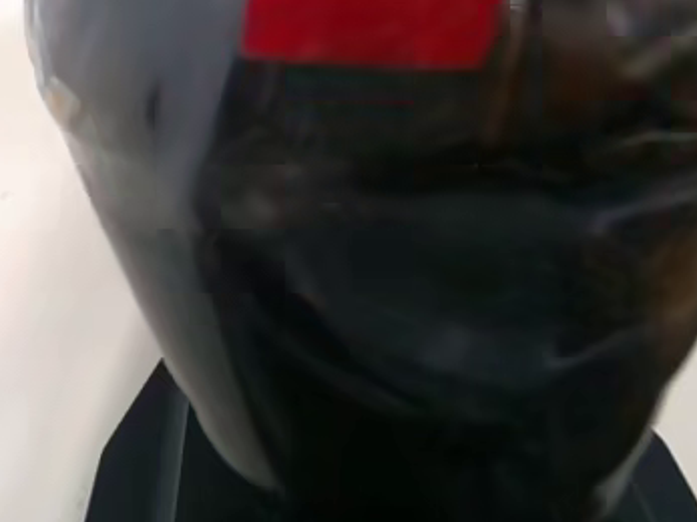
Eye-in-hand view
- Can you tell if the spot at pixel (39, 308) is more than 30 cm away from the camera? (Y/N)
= N
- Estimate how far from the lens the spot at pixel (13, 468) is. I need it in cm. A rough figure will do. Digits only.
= 15
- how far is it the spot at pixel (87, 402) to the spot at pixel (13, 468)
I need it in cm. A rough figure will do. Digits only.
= 2
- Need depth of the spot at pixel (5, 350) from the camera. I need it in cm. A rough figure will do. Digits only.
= 16
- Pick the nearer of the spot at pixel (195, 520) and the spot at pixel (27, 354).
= spot at pixel (195, 520)
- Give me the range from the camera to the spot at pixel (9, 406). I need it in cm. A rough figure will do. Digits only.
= 16
